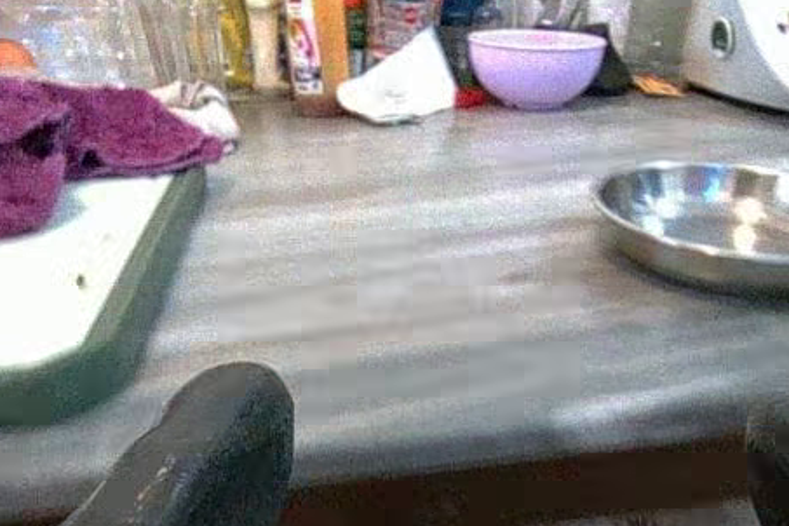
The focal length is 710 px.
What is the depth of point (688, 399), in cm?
26.6
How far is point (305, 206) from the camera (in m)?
0.441
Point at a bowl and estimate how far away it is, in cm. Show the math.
Location: (532, 68)
Endpoints: (474, 69), (598, 69)
Apparent size = 598 - 474 = 124 px
Real size ≈ 12.1 cm
Depth = focal length × real size / apparent size = 710 × 12.1 / 124 = 69.3 cm
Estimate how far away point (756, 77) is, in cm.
69.1
